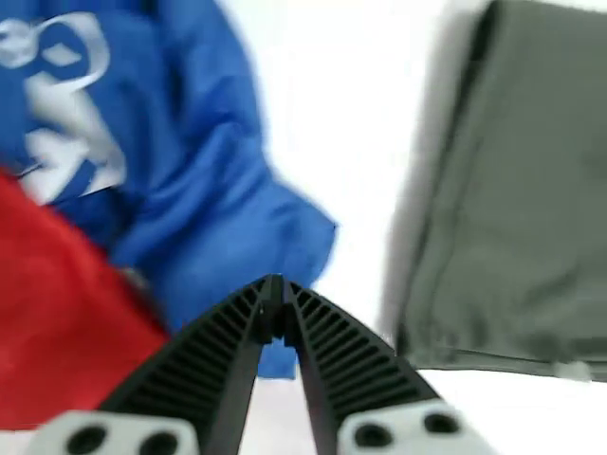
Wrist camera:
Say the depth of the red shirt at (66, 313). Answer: 19.1 centimetres.
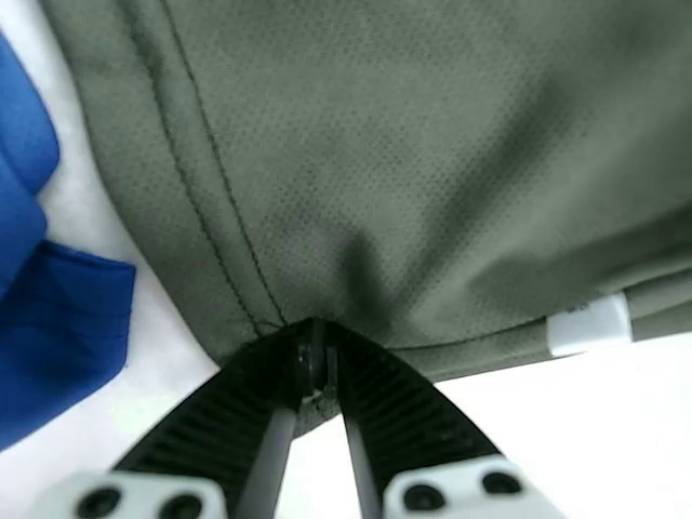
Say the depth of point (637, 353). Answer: 17.4 centimetres.
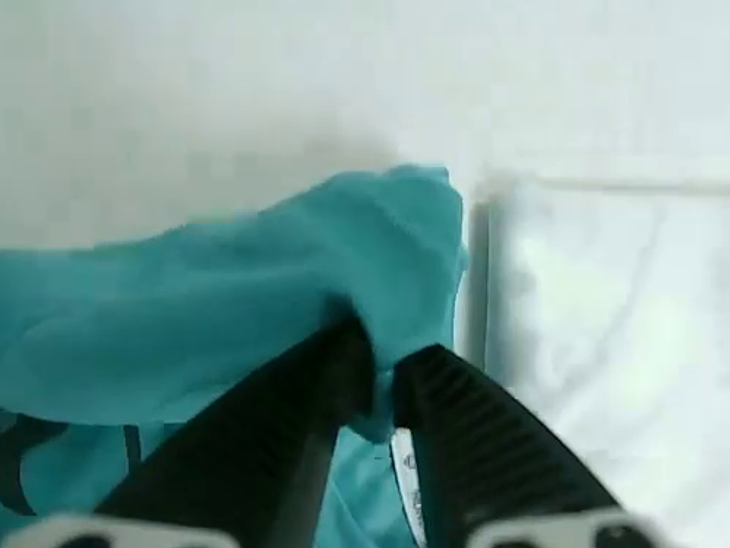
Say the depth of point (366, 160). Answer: 24.7 centimetres.
